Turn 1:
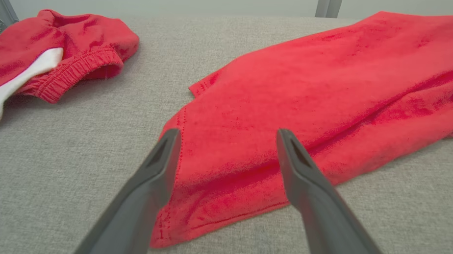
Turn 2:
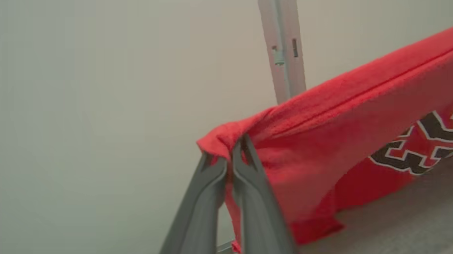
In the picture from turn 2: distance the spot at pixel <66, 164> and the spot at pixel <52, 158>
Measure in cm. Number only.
2.4

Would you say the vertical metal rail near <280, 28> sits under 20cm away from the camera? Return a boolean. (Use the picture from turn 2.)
false

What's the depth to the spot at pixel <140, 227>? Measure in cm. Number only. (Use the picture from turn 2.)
48.6

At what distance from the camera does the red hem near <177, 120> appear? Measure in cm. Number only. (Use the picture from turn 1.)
15.9

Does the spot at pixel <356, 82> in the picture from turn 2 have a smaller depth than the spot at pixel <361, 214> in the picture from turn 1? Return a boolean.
true

